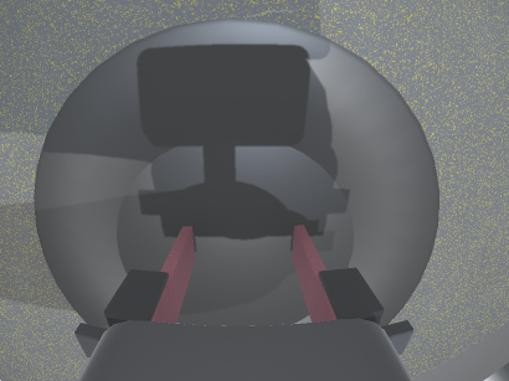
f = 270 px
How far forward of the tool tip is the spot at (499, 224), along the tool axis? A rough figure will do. 1 centimetre.
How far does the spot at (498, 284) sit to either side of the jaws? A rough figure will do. Right by 28 centimetres.
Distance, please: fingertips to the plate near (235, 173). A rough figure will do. 4 centimetres.
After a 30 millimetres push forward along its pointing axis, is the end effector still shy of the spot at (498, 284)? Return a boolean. False
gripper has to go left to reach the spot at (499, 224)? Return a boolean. False
